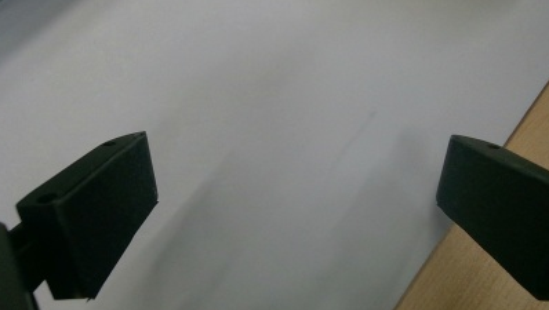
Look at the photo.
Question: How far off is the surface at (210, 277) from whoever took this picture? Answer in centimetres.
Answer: around 10.7 centimetres

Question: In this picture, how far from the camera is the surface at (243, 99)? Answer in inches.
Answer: around 5.2 inches

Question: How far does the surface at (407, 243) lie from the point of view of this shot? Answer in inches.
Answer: around 4.2 inches

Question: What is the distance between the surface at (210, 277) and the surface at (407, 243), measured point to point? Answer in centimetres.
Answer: around 7.1 centimetres

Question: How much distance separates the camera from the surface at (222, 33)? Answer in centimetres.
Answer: around 14.6 centimetres

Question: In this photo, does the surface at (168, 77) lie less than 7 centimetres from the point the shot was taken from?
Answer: no

